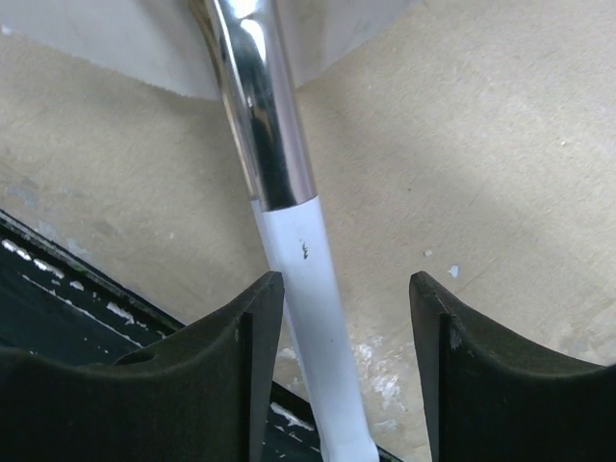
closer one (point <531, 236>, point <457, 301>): point <457, 301>
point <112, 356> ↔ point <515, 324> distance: 0.20 meters
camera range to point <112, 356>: 0.20 meters
